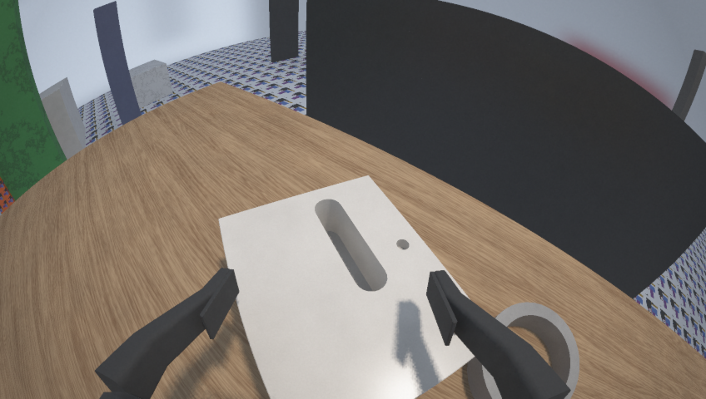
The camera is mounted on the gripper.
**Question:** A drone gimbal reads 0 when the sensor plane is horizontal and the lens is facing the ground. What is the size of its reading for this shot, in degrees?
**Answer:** 46

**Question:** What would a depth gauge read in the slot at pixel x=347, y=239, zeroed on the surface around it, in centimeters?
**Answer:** 3.7

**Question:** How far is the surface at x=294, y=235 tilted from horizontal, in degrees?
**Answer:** 0

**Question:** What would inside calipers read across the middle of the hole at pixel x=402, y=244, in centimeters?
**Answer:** 0.9

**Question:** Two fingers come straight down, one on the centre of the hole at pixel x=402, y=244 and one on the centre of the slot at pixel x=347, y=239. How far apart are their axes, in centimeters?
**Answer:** 3.6

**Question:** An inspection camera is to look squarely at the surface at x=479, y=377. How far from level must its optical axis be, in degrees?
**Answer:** 0

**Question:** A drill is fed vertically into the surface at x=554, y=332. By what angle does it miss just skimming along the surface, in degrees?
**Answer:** 1

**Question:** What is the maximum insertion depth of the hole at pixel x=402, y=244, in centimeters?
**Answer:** 0.8

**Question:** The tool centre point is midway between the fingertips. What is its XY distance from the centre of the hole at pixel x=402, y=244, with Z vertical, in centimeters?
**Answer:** 6.2

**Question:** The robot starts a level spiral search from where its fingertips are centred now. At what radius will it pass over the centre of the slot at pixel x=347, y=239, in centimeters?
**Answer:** 4.6

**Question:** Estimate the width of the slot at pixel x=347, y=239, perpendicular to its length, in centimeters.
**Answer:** 2.0

